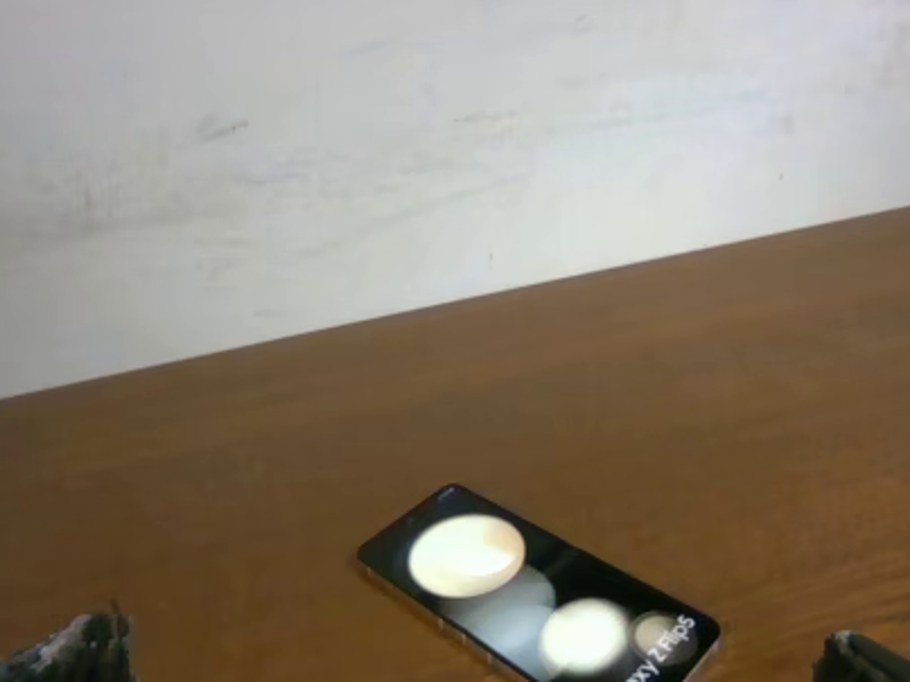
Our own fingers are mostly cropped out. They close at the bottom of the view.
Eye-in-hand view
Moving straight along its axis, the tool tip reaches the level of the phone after 16.0 centimetres.
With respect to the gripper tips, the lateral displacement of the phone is 4.4 centimetres right.
